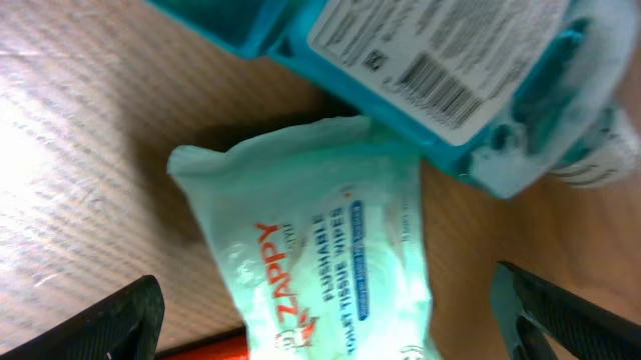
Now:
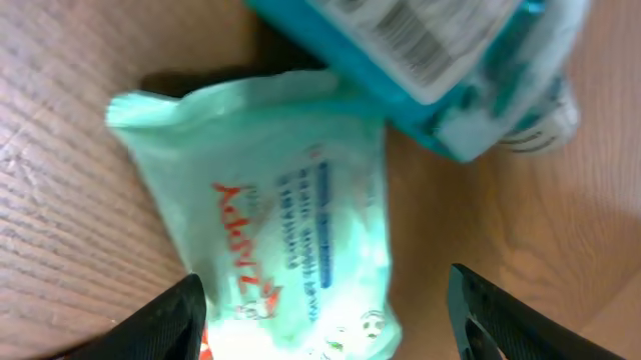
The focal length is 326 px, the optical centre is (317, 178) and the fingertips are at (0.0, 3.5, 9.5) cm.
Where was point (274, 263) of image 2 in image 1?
[309, 294]
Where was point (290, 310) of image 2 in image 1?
[327, 340]
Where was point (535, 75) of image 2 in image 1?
[579, 109]
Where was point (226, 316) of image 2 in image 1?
[265, 344]
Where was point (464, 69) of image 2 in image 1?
[493, 111]
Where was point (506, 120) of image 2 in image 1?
[546, 156]
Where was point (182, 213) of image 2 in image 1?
[227, 247]
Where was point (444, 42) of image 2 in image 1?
[471, 87]
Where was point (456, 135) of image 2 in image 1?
[490, 173]
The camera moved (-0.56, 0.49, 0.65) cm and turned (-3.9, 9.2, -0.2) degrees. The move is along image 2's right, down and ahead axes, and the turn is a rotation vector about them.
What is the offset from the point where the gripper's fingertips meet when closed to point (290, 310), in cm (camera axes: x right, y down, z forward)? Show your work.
In image 1: (327, 340)
Lens distortion: small
Without the rotation = (327, 340) rotated by (3.9, -9.2, 0.2) degrees = (274, 314)
Shift in x = 274 - 290 = -16 px
Pixels from centre = 274 - 317 = -43 px
Depth = (focal length * move right - pixels from centre * move ahead) / shift = (326 * (-0.56) - (-43) * 0.65) / (-16) = (-182.56 - (-27.95)) / (-16) = -154.61 / (-16) = 9.7 cm
Right of the camera = (x - centre x) * depth / focal length = (290 - 317) * 9.7 / 326 = -0.8 cm
Down from the camera = (y - centre y) * depth / focal length = (310 - 178) * 9.7 / 326 = 3.9 cm
Offset = (right, down, depth) - fingertips = (-0.8, 3.9, 9.7) - (0.0, 3.5, 9.5) = (-0.8, 0.4, 0.2) cm
Would closing now pinch that exact spot? yes
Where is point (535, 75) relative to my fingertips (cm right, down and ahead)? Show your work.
In image 1: (579, 109)
Lens distortion: small
Without the rotation = (579, 109) rotated by (3.9, -9.2, 0.2) degrees = (506, 95)
Shift in x = 506 - 535 = -29 px
Pixels from centre = 506 - 317 = 189 px
Depth = (focal length * move right - pixels from centre * move ahead) / shift = (326 * (-0.56) - 189 * 0.65) / (-29) = (-182.56 - 122.85) / (-29) = -305.41 / (-29) = 10.5 cm
Right of the camera = (x - centre x) * depth / focal length = (535 - 317) * 10.5 / 326 = 7.0 cm
Down from the camera = (y - centre y) * depth / focal length = (75 - 178) * 10.5 / 326 = -3.3 cm
Offset = (right, down, depth) - fingertips = (7.0, -3.3, 10.5) - (0.0, 3.5, 9.5) = (7.0, -6.8, 1.0) cm
Would closing now pinch that exact spot? no
